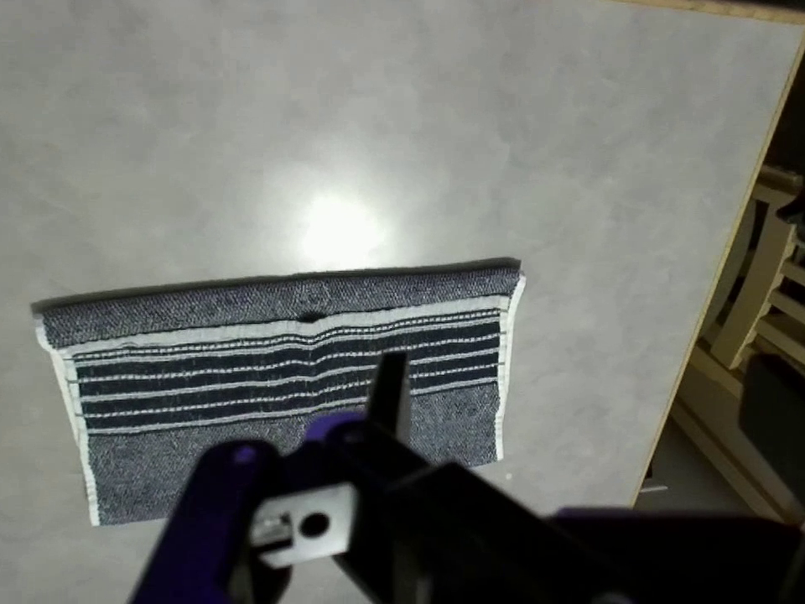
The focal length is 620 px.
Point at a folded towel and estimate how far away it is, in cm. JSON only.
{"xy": [272, 376], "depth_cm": 57.4}
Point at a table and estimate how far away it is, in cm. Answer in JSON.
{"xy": [147, 169], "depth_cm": 46.6}
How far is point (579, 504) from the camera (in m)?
0.850
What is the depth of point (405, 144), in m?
0.515
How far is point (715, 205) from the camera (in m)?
0.646
